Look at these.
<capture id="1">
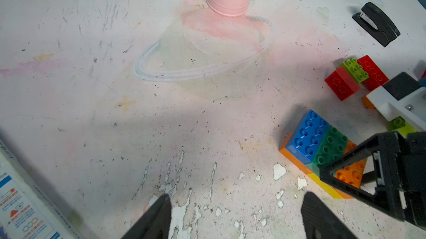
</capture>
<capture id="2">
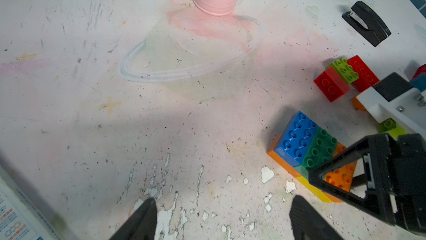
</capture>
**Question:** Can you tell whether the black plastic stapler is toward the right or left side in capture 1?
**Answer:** Right

